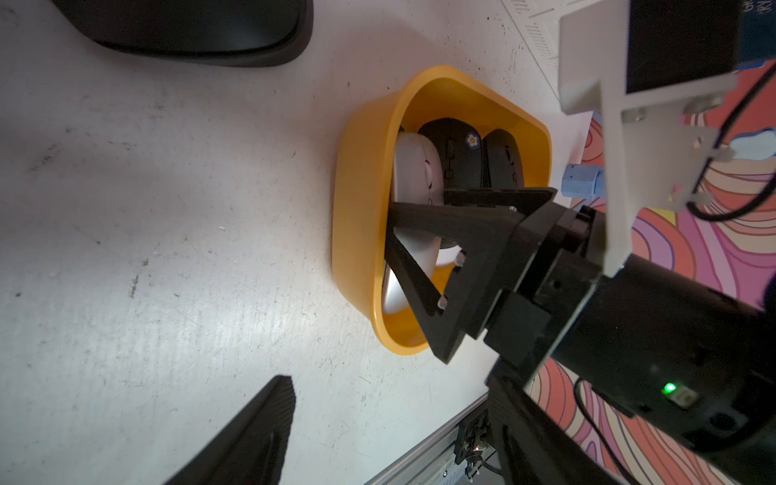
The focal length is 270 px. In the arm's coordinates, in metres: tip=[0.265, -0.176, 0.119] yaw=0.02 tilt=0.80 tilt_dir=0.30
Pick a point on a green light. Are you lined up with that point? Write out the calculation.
Green light: at (668, 389)
Where the gripper would land if it went straight down: (269, 291)
Gap right in the image: about 0.084 m
Gap up in the image: about -0.008 m
Image right, in the arm's axes = (cos(yaw), sin(yaw)) = (cos(0.02), sin(0.02)) = (1.000, 0.020)
Image up, in the arm's axes = (-sin(yaw), cos(yaw)) = (-0.020, 1.000)
Move = gap right * image right + gap up * image up = 0.084 * (1.000, 0.020) + (-0.008) * (-0.020, 1.000) = (0.084, -0.006) m
Goal = tip + move = (0.265, -0.176) + (0.084, -0.006) = (0.349, -0.182) m
Distance to move = sqrt(0.084^2 + (-0.006)^2) = 0.084 m
Lined up (within 0.02 m)? 0.084 >= 0.02, so no
